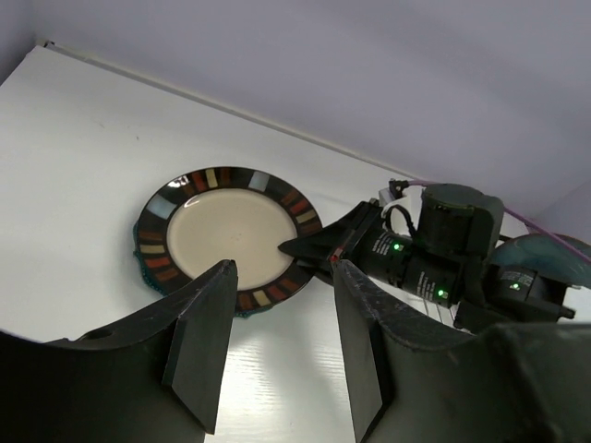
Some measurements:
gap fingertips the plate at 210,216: 328mm
